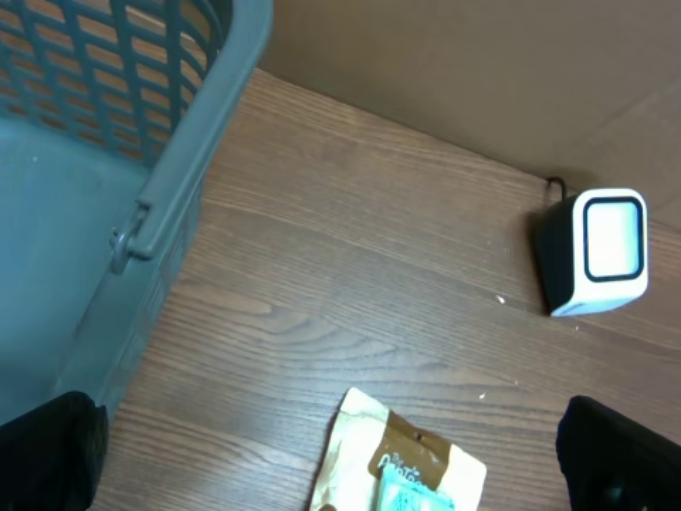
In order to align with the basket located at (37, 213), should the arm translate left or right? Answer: left
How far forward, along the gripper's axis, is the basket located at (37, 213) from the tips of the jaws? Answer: 31.8 cm
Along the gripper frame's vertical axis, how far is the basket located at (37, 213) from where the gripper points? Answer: 7.5 cm down
